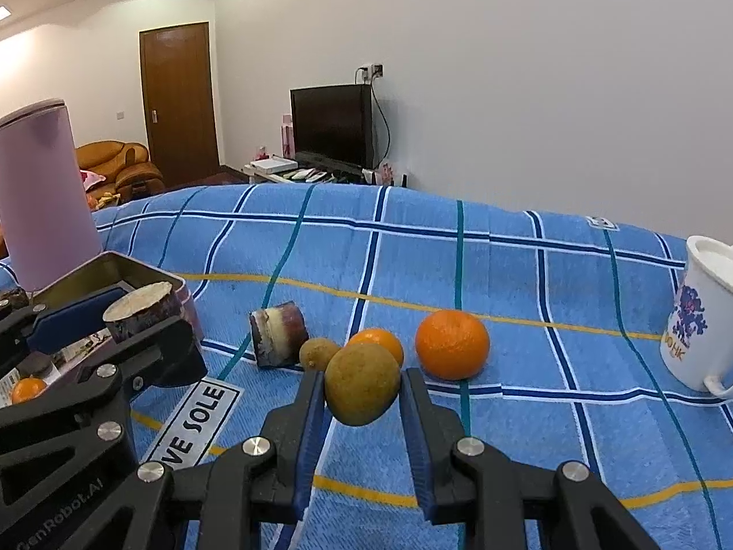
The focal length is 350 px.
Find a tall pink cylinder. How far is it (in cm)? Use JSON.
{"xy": [59, 214], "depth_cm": 29.3}
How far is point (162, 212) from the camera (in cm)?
38.0
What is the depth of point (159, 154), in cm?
352.4
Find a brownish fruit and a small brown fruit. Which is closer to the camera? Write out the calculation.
Brownish fruit: pixel (362, 373), depth ≈ 11.0 cm
Small brown fruit: pixel (318, 352), depth ≈ 21.2 cm
Compare the depths: 11.0 < 21.2
Closer to the camera: brownish fruit
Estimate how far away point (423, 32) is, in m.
1.26
